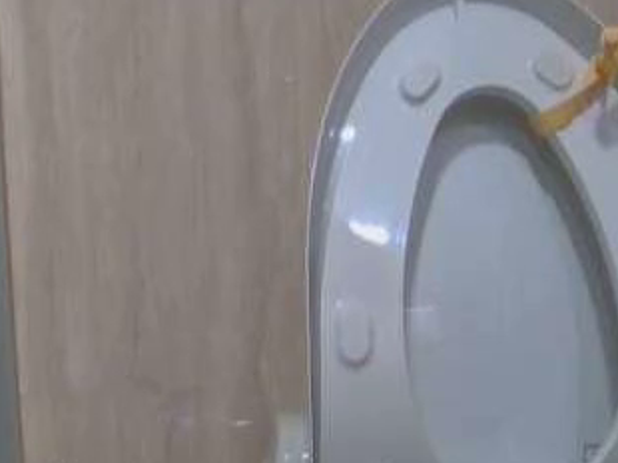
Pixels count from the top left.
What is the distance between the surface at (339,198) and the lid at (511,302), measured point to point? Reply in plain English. Between the surface at (339,198) and the lid at (511,302), the distance is 197 mm.
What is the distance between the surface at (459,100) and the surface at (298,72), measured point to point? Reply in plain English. Between the surface at (459,100) and the surface at (298,72), the distance is 315 mm.
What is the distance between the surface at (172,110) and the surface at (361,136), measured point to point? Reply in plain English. Between the surface at (172,110) and the surface at (361,136), the distance is 359 mm.
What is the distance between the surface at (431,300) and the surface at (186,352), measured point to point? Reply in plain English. Between the surface at (431,300) and the surface at (186,352), the distance is 399 mm.
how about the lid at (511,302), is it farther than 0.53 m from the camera Yes.
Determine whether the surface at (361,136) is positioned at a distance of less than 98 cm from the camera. Yes.
